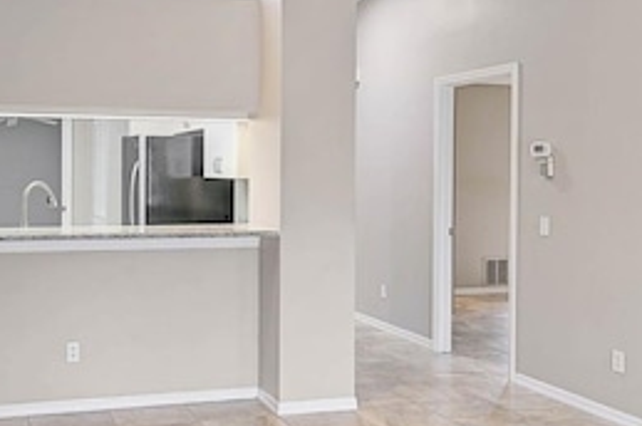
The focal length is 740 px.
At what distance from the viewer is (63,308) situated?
13.3 feet

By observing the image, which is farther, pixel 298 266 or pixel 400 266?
pixel 400 266

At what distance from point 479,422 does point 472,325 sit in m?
2.88

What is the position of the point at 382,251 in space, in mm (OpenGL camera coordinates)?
(485, -327, -6685)

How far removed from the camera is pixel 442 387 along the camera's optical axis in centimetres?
511

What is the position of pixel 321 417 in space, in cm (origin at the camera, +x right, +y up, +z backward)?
(-3, -116, -433)

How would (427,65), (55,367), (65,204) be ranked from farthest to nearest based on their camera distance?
(427,65) → (65,204) → (55,367)

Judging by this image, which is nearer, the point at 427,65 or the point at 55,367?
the point at 55,367

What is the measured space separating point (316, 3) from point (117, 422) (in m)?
2.61

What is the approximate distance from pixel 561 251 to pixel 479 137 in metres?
4.81

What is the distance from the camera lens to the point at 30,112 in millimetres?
4012

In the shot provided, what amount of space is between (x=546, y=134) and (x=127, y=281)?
2.80 metres

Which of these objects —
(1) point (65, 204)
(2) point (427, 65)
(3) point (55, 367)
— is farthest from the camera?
(2) point (427, 65)

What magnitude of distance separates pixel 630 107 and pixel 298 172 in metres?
1.85

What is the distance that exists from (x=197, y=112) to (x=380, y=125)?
2.66 m

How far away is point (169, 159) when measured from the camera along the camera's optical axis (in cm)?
520

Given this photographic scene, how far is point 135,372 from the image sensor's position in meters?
4.27

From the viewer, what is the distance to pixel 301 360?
14.3ft

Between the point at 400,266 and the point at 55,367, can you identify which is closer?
the point at 55,367

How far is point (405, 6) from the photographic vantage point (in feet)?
21.0

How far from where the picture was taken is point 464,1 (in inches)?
224

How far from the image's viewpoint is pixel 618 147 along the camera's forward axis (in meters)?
4.58

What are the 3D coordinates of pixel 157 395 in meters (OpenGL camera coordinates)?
(-0.98, -1.08, -4.32)
